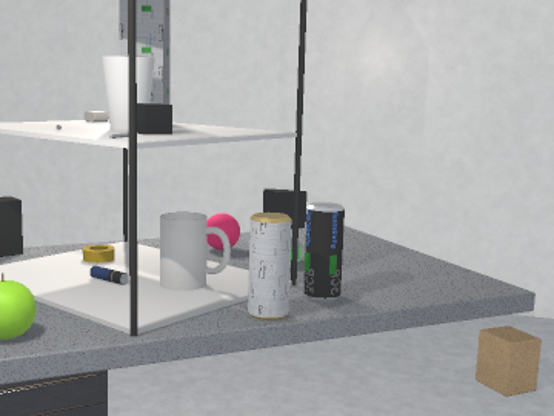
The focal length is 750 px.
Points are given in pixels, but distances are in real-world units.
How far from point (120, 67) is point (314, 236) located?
0.355 meters

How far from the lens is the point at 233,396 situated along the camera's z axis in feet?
9.126

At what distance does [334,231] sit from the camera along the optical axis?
1039 mm

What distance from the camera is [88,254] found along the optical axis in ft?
3.938

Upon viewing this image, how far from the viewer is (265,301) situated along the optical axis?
0.955 m

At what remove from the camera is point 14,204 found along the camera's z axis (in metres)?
1.245

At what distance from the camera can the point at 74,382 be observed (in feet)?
6.673

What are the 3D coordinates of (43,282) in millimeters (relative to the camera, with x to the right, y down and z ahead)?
(-341, 109, 1076)

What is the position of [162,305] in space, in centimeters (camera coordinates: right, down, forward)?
(-15.3, 13.1, 98.7)

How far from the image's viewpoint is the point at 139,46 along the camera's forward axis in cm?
114.5

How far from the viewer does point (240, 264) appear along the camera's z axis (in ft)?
4.105

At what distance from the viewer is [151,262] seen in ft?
3.985

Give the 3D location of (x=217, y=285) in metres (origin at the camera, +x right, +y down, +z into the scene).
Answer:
(-0.087, 0.115, 1.092)
